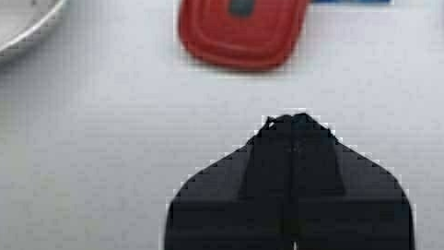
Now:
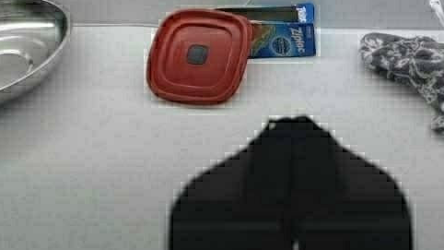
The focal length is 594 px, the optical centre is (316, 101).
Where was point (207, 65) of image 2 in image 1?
[254, 18]
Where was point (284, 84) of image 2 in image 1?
[352, 44]
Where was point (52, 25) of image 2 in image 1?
out of view
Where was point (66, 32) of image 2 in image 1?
out of view
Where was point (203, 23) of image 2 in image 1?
out of view
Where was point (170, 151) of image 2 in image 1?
[213, 139]
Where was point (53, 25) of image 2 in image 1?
out of view
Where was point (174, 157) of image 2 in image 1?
[218, 148]
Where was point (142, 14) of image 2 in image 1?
out of view
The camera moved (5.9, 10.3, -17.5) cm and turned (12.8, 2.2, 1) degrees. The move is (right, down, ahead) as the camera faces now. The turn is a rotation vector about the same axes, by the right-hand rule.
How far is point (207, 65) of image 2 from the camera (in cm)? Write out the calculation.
Same point in image 1: (254, 18)
Lens distortion: small
With the camera's turn undone = (254, 18) rotated by (-12.8, -2.2, -1) degrees = (231, 153)
Shift in y = 153 - 65 = 88 px
Pixels from centre = 153 - 101 = 52 px
Depth = (focal length * move down - pixels from centre * move ahead) / shift = (594 * 10.3 - 52 * (-17.5)) / 88 = (6118.2 - (-910)) / 88 = 7028.2 / 88 = 79.9 cm
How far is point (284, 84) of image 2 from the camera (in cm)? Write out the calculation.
Same point in image 1: (352, 44)
Lens distortion: small
With the camera's turn undone = (352, 44) rotated by (-12.8, -2.2, -1) degrees = (329, 177)
Shift in y = 177 - 84 = 93 px
Pixels from centre = 177 - 101 = 76 px
Depth = (focal length * move down - pixels from centre * move ahead) / shift = (594 * 10.3 - 76 * (-17.5)) / 93 = (6118.2 - (-1330)) / 93 = 7448.2 / 93 = 80.1 cm
